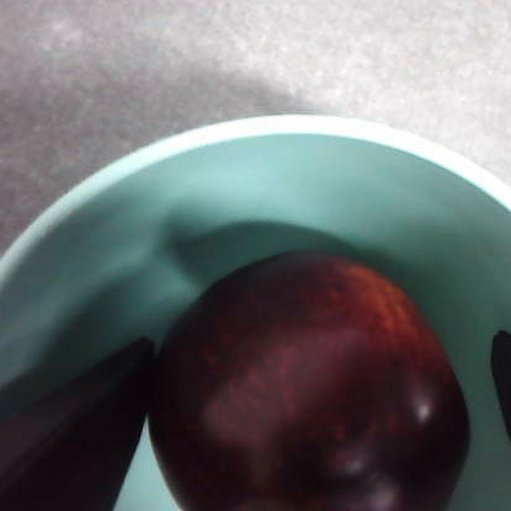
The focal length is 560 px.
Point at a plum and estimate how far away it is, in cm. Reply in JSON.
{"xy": [310, 381], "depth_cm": 9.5}
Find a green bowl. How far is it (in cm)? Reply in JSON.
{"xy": [293, 185], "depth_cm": 12.4}
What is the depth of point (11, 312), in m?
0.093
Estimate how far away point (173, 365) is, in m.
0.107
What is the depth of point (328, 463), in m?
0.090
